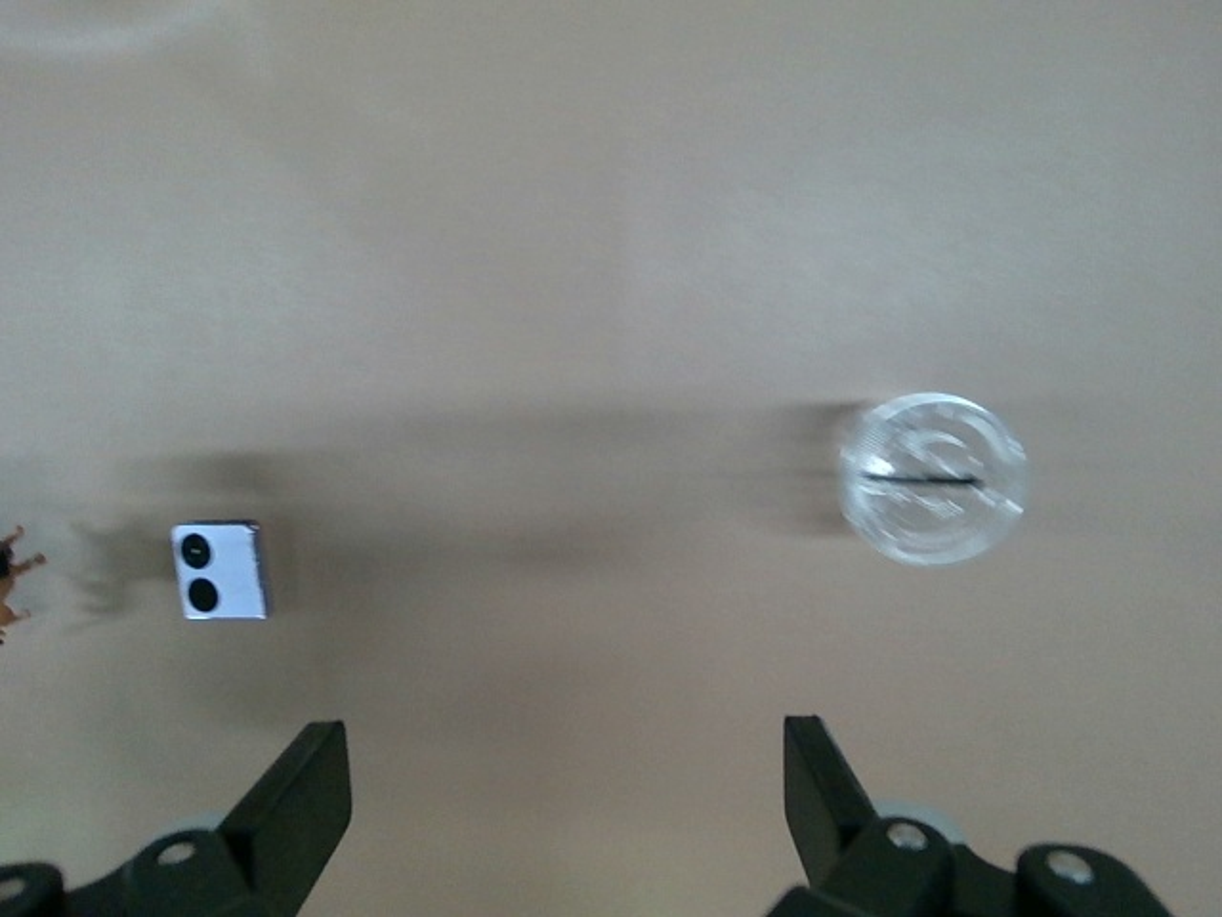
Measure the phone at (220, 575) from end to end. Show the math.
Physical size ≈ 8.6 cm
Edge pixels: (215, 521), (225, 618)
Apparent size = √((225 − 215)² + (618 − 521)²) = 98 px
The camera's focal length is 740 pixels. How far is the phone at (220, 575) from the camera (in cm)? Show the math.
Distance from the camera = focal length × physical size / apparent size = 740 × 8.6 / 98 = 64.9 cm
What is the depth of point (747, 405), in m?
0.555
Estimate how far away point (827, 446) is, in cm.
55.1
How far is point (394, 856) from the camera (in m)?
0.675
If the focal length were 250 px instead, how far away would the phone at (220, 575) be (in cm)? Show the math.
Distance from the camera = focal length × physical size / apparent size = 250 × 8.6 / 98 = 21.9 cm
